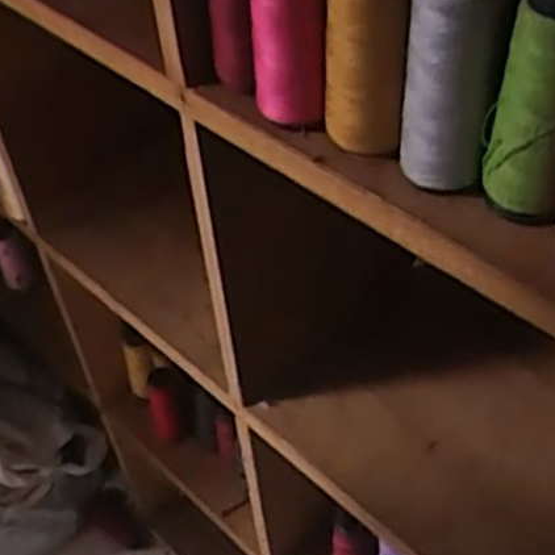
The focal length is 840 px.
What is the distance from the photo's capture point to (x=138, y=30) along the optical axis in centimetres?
53.7

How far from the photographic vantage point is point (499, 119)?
14.88 inches

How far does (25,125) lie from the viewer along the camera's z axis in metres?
0.857

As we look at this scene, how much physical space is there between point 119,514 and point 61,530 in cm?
9.4

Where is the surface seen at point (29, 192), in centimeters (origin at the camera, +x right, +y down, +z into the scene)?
(-26.1, -8.9, 90.3)

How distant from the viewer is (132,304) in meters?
0.828

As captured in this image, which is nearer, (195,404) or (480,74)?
(480,74)

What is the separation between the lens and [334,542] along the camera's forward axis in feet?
2.915

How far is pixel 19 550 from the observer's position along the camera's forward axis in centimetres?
131.7

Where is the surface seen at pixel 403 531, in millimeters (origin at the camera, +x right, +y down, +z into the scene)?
(97, 197, 640)

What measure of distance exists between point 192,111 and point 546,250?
23.8cm

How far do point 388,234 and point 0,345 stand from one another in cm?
101.8

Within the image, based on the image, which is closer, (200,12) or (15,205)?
(200,12)

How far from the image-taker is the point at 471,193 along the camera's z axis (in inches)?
16.61

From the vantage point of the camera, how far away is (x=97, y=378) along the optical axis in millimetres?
1120

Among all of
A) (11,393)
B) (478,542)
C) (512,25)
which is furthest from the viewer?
(11,393)

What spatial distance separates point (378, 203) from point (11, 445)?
38.51 inches

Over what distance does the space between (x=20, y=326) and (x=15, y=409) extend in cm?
14.1

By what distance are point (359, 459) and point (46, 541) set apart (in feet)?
2.721

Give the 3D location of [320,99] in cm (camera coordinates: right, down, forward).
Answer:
(2.3, -9.5, 45.5)

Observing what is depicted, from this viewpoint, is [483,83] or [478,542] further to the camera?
[478,542]

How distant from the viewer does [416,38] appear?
0.372m

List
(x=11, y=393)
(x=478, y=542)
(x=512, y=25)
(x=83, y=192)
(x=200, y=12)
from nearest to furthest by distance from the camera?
1. (x=512, y=25)
2. (x=200, y=12)
3. (x=478, y=542)
4. (x=83, y=192)
5. (x=11, y=393)
